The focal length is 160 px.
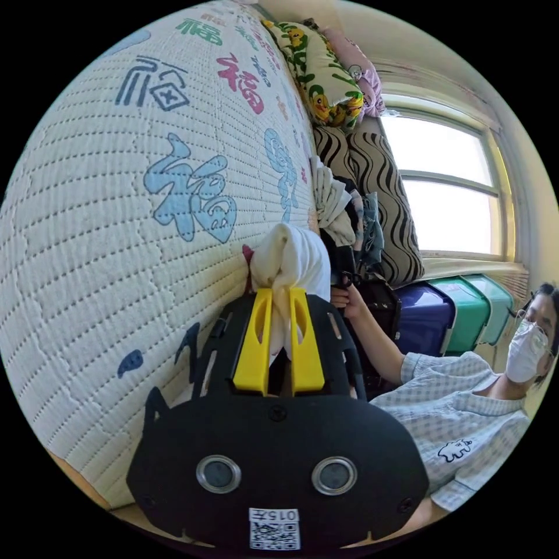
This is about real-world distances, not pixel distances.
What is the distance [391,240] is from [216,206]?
1.007m

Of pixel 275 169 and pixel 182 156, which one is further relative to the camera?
pixel 275 169

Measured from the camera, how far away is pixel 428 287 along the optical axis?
0.800 m

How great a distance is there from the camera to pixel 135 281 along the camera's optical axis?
0.064m

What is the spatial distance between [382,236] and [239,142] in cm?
65.6

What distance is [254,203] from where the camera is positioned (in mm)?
167

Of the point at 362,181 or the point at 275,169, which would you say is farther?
the point at 362,181

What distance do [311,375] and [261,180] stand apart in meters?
0.208

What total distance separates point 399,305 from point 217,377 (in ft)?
2.595

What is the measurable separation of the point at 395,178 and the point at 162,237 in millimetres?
1168

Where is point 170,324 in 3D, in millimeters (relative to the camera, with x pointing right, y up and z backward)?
(-69, -24, -84)

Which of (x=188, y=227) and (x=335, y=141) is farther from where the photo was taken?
(x=335, y=141)

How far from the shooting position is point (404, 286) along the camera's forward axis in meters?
0.887

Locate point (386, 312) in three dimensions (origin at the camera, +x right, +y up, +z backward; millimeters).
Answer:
(475, -126, -652)

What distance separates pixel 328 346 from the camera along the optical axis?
0.076 metres

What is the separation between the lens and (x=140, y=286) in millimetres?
67

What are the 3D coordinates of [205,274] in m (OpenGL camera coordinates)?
(-0.057, 0.007, -0.111)

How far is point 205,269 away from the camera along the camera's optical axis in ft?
0.367

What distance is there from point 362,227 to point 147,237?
677 millimetres

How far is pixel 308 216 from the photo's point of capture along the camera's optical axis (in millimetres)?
396

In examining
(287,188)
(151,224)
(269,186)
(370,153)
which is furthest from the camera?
(370,153)

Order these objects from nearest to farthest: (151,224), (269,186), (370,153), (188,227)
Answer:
(151,224) < (188,227) < (269,186) < (370,153)

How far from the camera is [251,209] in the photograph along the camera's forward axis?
163 mm
